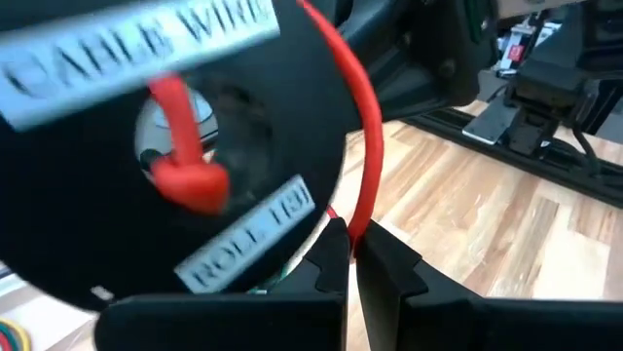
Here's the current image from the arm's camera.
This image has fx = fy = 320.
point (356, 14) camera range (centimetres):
10.4
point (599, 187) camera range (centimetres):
41.2
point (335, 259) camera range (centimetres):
7.3
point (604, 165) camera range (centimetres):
44.2
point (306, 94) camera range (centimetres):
6.8
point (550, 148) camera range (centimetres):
46.5
